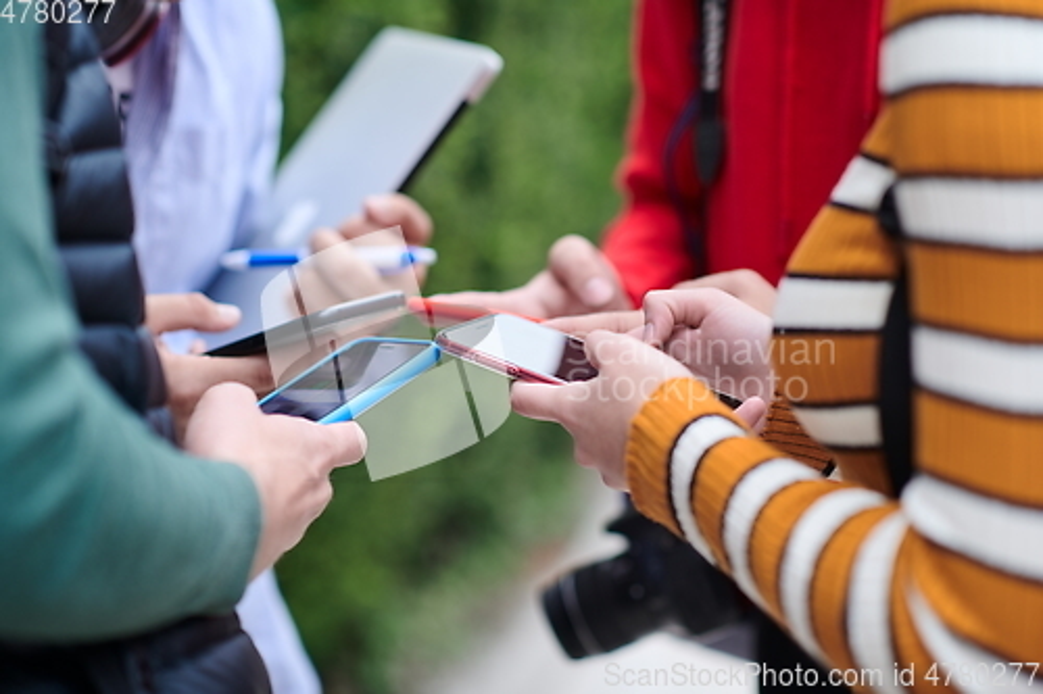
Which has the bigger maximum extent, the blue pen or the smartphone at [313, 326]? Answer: the blue pen
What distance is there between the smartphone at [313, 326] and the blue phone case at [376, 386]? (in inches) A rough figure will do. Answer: 3 in
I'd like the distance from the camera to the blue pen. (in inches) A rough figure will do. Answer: 37 in
